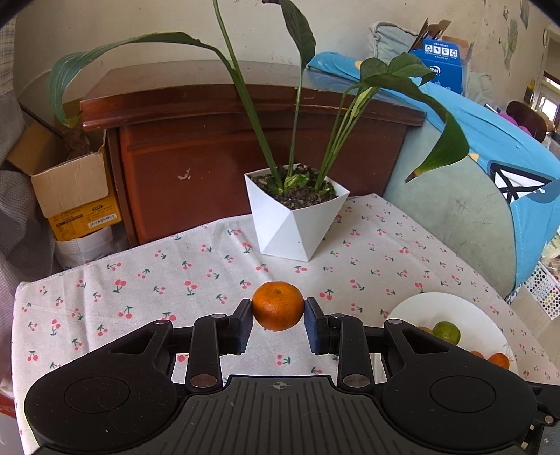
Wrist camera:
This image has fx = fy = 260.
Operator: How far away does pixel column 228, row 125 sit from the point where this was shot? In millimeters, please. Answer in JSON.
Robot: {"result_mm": 240}
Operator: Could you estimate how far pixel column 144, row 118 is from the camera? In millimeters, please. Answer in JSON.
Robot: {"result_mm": 183}
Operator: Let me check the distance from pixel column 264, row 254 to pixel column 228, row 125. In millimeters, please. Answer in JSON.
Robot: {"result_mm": 151}
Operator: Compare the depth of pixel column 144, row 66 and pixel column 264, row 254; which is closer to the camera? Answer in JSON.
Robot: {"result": "pixel column 264, row 254"}
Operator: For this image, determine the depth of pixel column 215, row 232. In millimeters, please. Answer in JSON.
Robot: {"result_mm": 312}
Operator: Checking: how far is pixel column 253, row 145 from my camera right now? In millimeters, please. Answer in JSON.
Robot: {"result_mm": 275}
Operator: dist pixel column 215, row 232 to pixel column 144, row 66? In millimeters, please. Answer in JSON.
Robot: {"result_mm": 388}
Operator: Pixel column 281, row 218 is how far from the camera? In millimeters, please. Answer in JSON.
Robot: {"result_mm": 247}
